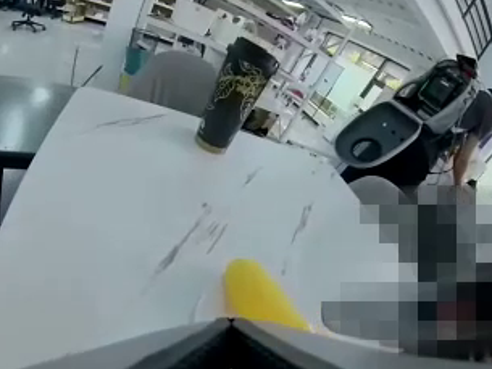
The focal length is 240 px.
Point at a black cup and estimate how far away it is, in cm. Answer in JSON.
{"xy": [234, 94], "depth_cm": 36.2}
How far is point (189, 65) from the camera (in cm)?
76.7
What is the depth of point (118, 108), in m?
0.398
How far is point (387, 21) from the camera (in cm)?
310.2
